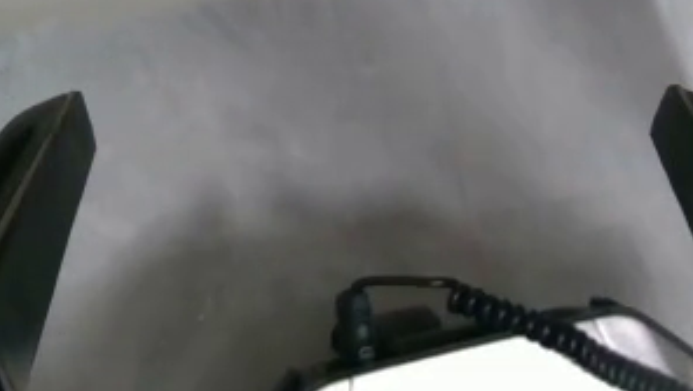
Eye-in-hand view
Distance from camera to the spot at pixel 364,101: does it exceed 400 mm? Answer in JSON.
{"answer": true}
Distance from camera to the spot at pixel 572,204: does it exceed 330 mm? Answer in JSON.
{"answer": true}
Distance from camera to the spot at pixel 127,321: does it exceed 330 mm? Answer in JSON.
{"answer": true}
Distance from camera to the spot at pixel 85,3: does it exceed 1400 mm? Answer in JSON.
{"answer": false}
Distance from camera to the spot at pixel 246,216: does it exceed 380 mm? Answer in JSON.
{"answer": true}
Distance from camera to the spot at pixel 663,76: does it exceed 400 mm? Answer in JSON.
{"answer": true}
